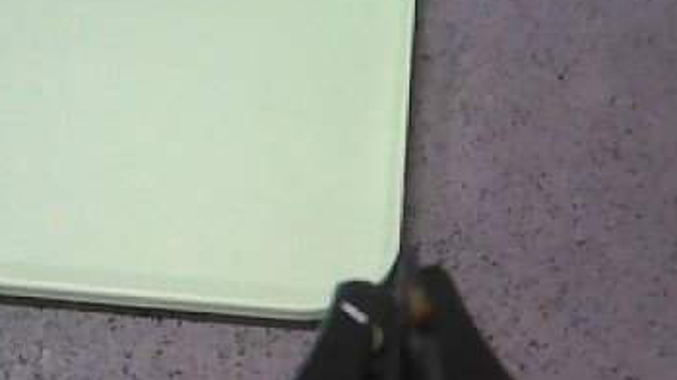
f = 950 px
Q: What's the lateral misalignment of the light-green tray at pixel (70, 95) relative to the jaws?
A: Roughly 13.8 cm to the left.
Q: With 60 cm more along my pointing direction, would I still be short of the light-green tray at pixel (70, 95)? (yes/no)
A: no
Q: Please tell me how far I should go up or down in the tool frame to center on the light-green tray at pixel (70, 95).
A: It's 7.8 cm down in the gripper's frame.
